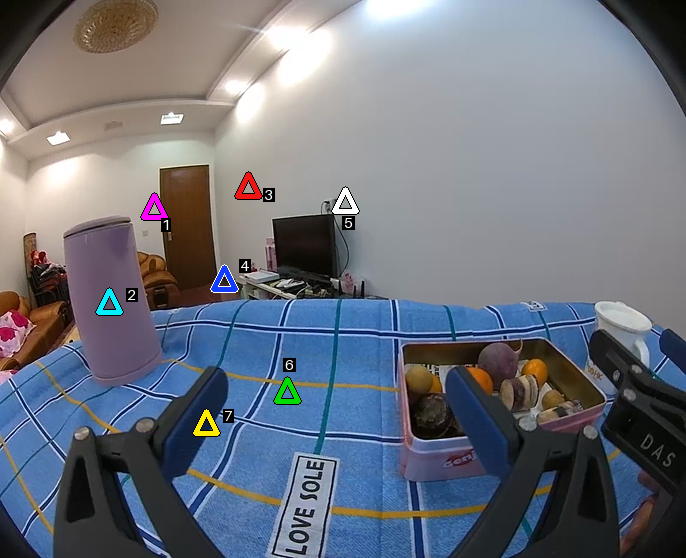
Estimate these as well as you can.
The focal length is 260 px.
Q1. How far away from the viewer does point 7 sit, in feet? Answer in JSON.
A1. {"result_ft": 0.3}

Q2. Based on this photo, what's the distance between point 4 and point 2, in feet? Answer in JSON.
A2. {"result_ft": 14.1}

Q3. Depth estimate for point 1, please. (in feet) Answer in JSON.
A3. {"result_ft": 11.1}

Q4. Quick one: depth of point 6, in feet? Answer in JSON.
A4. {"result_ft": 0.9}

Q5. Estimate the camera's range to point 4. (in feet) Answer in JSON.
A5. {"result_ft": 13.9}

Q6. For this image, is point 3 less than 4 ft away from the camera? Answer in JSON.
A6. {"result": false}

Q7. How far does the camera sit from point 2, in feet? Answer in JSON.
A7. {"result_ft": 0.8}

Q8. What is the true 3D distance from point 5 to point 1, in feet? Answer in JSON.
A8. {"result_ft": 11.5}

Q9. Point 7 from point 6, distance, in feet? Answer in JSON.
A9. {"result_ft": 0.7}

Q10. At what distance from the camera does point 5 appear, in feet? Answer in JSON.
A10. {"result_ft": 5.9}

